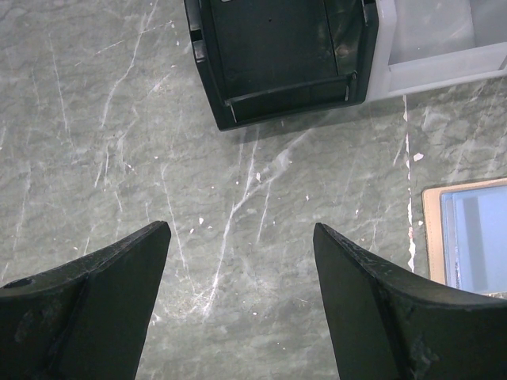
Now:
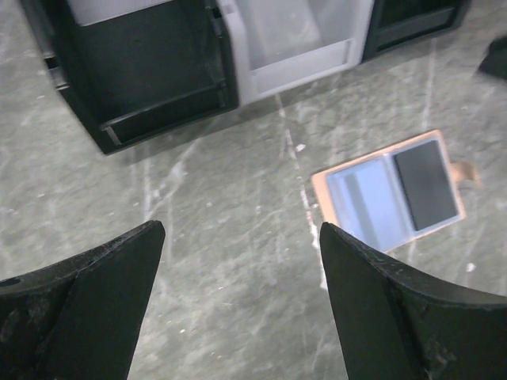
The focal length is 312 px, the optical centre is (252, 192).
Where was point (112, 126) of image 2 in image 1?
[233, 103]
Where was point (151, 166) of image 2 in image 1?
[258, 149]
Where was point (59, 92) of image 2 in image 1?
[196, 64]
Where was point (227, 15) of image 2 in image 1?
[381, 1]
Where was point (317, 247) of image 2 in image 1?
[411, 267]
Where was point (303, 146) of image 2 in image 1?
[422, 156]
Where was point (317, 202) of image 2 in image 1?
[423, 219]
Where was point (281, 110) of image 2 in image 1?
[405, 113]
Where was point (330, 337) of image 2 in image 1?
hidden
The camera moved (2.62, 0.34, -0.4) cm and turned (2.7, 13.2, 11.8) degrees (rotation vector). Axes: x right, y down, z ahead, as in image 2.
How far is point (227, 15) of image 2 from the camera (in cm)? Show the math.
Same point in image 1: (381, 1)
Lens distortion: small
With the camera's turn undone = (381, 1) rotated by (-2.7, -13.2, -11.8) degrees = (265, 16)
Parallax in x = 265 − 227 = 38 px
Pixels from centre = 265 − 252 = 13 px
Depth = (focal length × move right − pixels from centre × move ahead) / parallax = (312 × 2.62 − 13 × (-0.4)) / 38 = (817.44 − (-5.2)) / 38 = 822.64 / 38 = 21.6 cm
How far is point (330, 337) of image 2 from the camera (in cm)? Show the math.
Same point in image 1: hidden, so can't triangulate
Depth ≈ 31.8 cm
